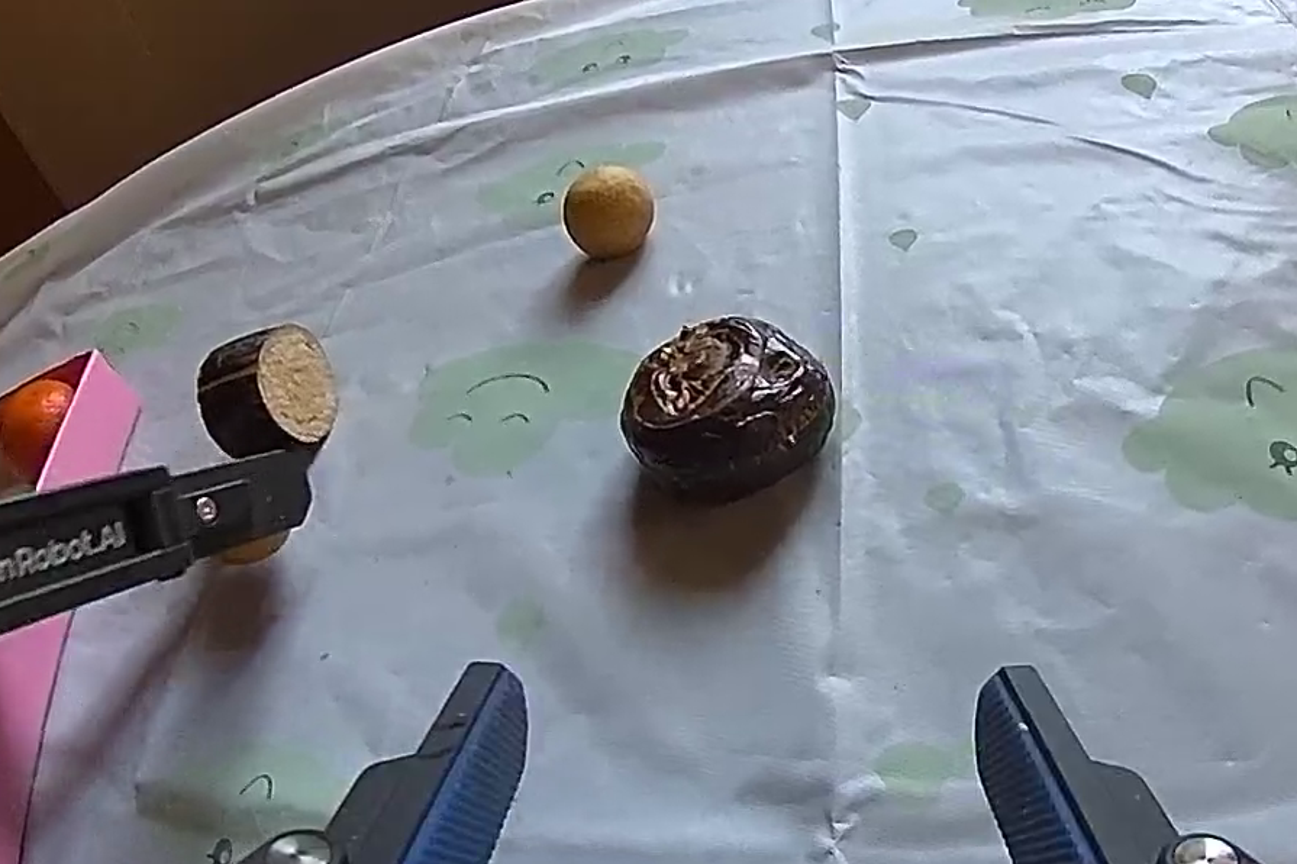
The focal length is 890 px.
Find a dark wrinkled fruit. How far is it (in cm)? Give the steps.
Pixel: (728, 408)
Opposite edges: (640, 467), (810, 353)
Apparent size = sqrt((810 - 640)^2 + (467 - 353)^2) = 205 px
Physical size: about 4.0 cm
Distance = focal length * physical size / apparent size = 890 * 4.0 / 205 = 17.4 cm
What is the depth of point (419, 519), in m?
0.20
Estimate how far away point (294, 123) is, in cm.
38.7
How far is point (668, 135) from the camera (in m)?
0.29
